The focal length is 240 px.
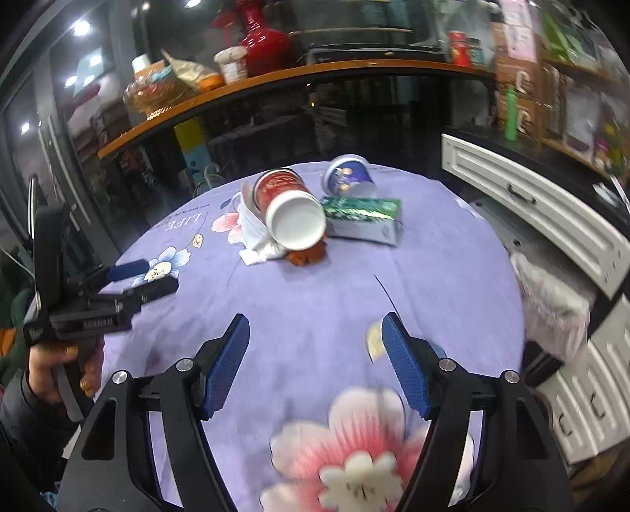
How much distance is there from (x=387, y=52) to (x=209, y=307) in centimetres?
92.3

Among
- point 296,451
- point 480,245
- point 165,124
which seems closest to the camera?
point 296,451

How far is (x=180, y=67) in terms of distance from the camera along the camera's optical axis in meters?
0.490

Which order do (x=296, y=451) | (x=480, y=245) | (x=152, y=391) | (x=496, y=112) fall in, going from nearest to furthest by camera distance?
(x=152, y=391) < (x=296, y=451) < (x=480, y=245) < (x=496, y=112)

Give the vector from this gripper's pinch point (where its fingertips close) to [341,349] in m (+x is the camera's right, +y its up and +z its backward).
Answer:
(0.024, -0.053, -0.085)

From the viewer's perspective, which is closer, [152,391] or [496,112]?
[152,391]

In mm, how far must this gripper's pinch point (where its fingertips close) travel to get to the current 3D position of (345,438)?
111

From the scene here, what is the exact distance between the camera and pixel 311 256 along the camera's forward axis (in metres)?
0.315

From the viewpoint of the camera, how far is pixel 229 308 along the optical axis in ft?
0.923

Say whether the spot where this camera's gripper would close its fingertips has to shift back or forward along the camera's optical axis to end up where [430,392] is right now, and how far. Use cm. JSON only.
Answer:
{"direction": "back", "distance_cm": 6.6}

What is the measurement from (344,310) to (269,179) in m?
0.200

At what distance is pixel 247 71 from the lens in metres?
0.564

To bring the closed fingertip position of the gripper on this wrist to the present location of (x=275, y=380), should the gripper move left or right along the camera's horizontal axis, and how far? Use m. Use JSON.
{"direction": "left", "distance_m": 0.038}

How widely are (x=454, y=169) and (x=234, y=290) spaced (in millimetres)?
844

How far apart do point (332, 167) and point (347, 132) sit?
4.929 feet

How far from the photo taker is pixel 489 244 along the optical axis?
272 millimetres

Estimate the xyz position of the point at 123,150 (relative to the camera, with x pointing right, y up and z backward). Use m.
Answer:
(-0.613, 0.333, -0.536)

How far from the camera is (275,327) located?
24.8cm

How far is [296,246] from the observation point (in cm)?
26.9

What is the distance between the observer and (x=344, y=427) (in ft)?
0.510

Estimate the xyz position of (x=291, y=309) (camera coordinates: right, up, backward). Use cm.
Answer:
(-2.7, -6.1, -26.5)

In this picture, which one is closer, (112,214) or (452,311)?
(452,311)

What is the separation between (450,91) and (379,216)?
1.294 m

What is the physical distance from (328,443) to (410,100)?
1.698 metres

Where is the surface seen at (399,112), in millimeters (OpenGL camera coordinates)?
(547, 928, -1317)

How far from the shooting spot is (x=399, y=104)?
128.5cm
